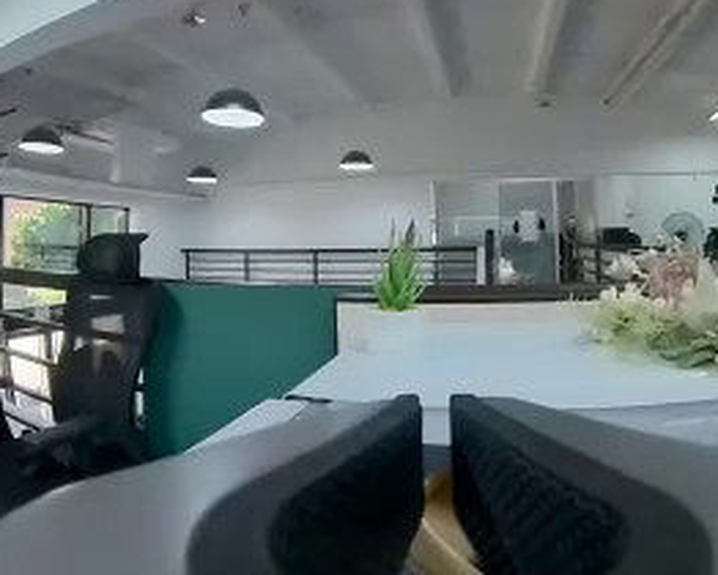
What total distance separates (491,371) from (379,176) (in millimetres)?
5289

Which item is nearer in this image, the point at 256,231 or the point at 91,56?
the point at 91,56

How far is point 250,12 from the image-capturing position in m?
3.45

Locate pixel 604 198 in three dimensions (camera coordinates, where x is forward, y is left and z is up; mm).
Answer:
(4653, -3153, 1065)

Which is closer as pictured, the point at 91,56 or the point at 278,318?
the point at 278,318

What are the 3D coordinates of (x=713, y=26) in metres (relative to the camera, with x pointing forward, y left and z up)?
(2.629, -3.497, 2.476)

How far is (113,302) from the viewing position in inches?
50.64

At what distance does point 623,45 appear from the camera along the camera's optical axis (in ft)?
11.37

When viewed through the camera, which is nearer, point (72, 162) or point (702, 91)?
point (702, 91)

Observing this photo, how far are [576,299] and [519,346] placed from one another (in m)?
0.60

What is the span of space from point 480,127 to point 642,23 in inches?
92.56

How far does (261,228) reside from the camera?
19.653 feet

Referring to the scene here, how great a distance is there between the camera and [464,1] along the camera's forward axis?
3205 millimetres

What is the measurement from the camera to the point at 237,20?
3603mm

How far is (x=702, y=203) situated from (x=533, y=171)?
2275 mm

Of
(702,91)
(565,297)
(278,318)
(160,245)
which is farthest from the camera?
(160,245)

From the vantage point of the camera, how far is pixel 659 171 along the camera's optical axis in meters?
4.19

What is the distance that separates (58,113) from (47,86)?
1.336ft

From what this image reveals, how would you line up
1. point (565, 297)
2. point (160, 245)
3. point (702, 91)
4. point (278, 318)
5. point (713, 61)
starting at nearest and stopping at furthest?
1. point (565, 297)
2. point (278, 318)
3. point (713, 61)
4. point (702, 91)
5. point (160, 245)

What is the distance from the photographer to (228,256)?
6195 mm

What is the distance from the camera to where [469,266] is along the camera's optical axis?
565.9cm

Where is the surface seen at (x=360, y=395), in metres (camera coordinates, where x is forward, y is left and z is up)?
(0.322, 0.000, -0.083)

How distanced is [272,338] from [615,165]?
4.95 meters
